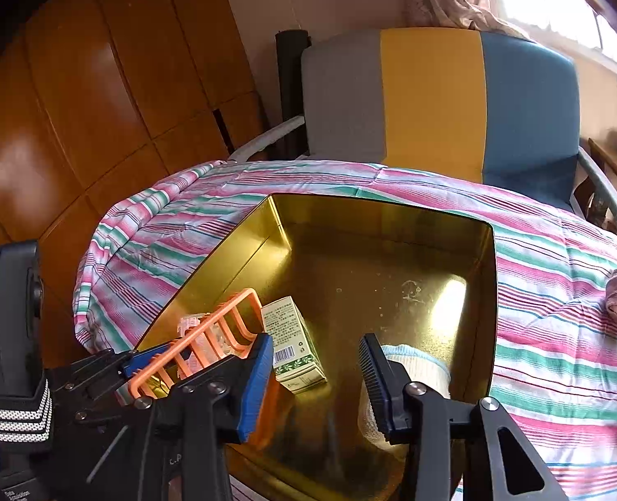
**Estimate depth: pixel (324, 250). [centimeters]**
About 30.1 cm.

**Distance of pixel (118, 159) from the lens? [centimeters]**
About 80.4 cm.

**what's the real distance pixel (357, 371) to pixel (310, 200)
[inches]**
About 8.1 in.

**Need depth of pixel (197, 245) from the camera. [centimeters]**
About 37.7 cm.

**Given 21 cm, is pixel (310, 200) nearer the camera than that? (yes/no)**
No.

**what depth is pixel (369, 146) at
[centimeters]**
About 92.7 cm.

